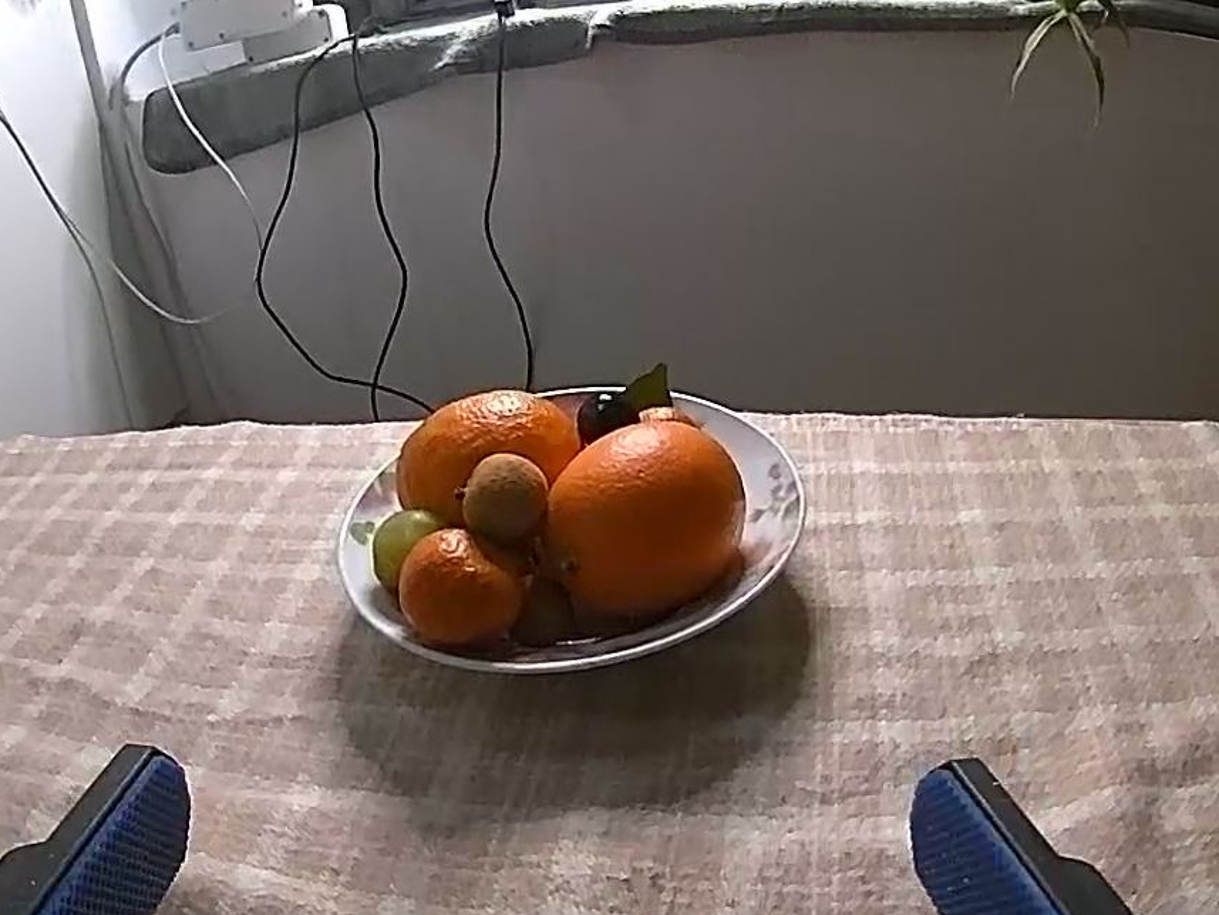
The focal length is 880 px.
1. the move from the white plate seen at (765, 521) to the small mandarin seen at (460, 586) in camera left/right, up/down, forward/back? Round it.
11 centimetres left, 2 centimetres down and 5 centimetres back.
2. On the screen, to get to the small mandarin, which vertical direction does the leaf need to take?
Down.
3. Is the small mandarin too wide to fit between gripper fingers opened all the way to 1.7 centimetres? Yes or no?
Yes.
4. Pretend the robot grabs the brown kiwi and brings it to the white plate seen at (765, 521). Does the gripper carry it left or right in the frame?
Right.
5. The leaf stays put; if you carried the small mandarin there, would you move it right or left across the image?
Right.
